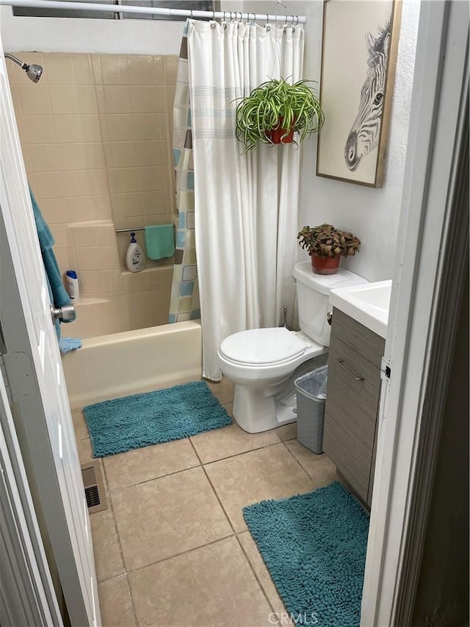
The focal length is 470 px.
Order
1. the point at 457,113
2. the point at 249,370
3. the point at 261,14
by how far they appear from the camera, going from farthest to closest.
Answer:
the point at 261,14
the point at 249,370
the point at 457,113

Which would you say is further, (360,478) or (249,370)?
(249,370)

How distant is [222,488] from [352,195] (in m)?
1.45

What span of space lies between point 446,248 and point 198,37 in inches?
72.9

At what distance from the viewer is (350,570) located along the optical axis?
1620mm

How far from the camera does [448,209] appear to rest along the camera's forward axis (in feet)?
2.67

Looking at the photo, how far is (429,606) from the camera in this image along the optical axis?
1195 millimetres

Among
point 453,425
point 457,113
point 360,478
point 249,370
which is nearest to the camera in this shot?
point 457,113

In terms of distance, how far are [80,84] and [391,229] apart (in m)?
2.03

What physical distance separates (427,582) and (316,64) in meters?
2.21

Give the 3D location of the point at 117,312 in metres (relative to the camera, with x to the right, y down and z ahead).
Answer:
(-0.81, -0.01, 3.23)

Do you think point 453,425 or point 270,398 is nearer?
point 453,425

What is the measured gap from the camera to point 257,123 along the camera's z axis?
7.20ft

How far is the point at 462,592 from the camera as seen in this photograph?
1.17 m

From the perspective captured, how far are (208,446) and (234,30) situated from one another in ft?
6.47

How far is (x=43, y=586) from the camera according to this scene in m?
0.83

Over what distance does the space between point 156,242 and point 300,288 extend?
126 centimetres

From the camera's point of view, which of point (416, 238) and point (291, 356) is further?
point (291, 356)

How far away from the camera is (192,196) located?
249 centimetres

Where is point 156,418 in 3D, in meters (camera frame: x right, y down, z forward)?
(-0.41, 0.55, 2.45)

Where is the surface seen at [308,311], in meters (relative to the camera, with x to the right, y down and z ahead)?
(0.36, -0.01, 2.30)

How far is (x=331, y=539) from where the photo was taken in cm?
174

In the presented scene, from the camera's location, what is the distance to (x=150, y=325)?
132 inches
